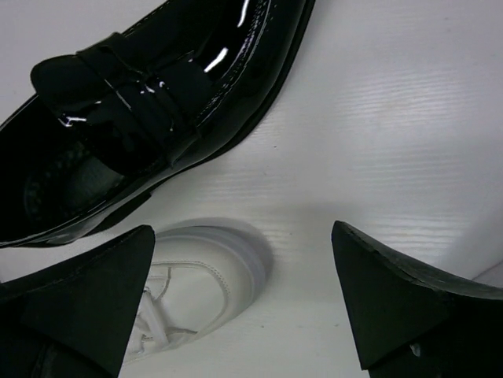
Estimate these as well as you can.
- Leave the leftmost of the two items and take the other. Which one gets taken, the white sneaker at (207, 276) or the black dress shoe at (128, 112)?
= the white sneaker
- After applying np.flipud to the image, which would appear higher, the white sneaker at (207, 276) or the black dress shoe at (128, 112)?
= the white sneaker
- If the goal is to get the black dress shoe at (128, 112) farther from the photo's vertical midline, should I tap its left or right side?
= right
